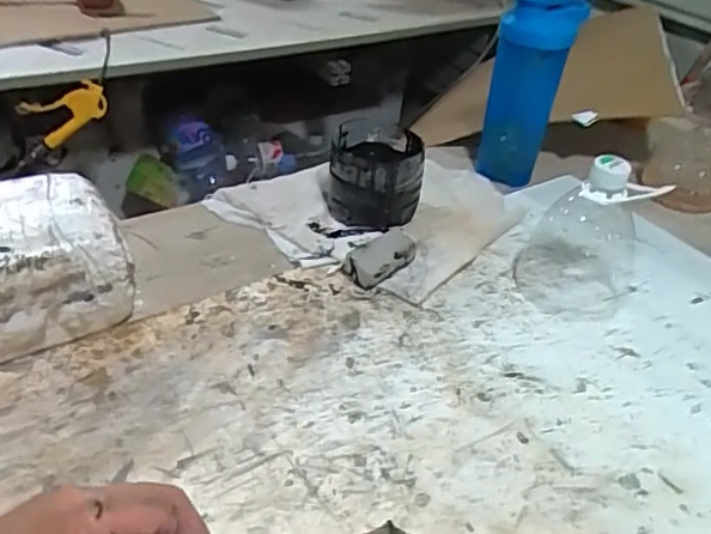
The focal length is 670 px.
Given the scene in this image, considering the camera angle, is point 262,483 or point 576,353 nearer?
point 262,483

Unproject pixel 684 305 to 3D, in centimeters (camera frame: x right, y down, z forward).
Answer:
(33.4, 4.0, 68.3)

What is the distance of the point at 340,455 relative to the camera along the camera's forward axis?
1.663ft

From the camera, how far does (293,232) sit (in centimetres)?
73.4

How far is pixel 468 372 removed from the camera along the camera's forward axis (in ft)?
1.928

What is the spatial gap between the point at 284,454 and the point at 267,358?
10.2 centimetres

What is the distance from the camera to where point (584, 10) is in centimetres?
71.8

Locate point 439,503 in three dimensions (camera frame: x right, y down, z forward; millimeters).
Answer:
(60, 169, 480)

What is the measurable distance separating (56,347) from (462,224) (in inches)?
16.33

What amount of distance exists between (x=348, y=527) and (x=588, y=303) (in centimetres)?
35.0

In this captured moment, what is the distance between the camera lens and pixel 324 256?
698 millimetres

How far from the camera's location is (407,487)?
0.489 m

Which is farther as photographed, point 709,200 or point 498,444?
point 709,200

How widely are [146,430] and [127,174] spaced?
1.178 metres

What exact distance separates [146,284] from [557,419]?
15.89 inches

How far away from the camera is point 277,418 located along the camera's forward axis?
53.0 centimetres

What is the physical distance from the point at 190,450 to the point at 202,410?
3.8 cm

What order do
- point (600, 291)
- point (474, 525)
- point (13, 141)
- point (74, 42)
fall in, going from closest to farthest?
1. point (474, 525)
2. point (600, 291)
3. point (74, 42)
4. point (13, 141)

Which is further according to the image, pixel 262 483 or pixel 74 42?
pixel 74 42

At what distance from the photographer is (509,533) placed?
0.468 metres

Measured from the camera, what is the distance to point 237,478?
1.589 ft

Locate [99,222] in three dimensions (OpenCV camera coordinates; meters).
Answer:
(-0.214, -0.038, 0.562)

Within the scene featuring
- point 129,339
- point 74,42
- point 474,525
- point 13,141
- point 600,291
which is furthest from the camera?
point 13,141
